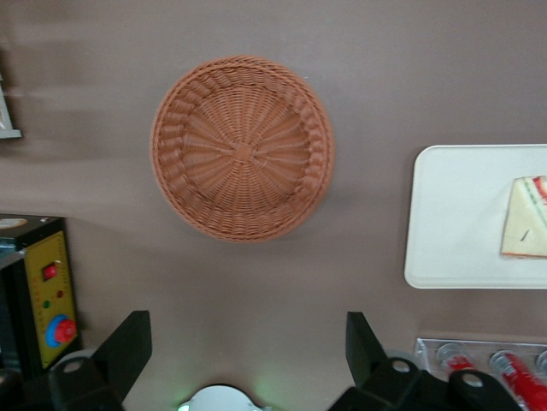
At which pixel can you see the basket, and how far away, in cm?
(244, 147), 56.2 cm
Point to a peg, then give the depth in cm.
can't see any peg
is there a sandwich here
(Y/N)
Y
